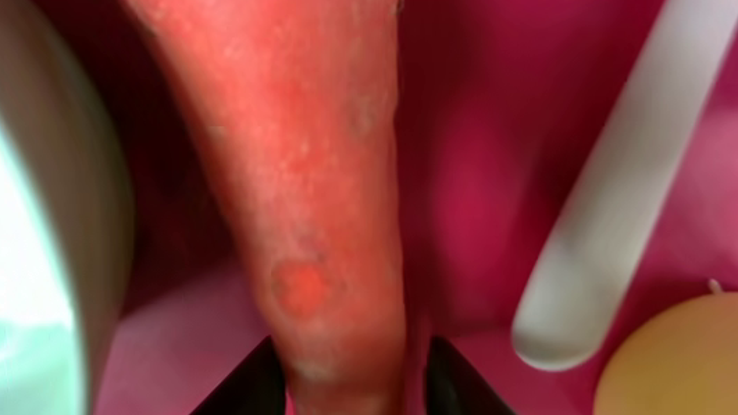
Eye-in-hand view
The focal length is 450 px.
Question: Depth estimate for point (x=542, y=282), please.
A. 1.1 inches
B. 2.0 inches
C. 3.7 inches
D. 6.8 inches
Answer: C. 3.7 inches

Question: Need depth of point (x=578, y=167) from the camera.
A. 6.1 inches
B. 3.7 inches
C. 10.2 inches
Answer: B. 3.7 inches

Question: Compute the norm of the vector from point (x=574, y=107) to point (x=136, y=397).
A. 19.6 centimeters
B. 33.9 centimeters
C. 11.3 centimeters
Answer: C. 11.3 centimeters

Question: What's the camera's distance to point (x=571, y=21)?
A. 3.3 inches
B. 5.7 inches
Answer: A. 3.3 inches

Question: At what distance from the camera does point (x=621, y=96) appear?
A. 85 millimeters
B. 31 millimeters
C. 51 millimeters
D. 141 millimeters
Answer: A. 85 millimeters

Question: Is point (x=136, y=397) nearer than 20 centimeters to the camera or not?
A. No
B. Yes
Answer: B. Yes

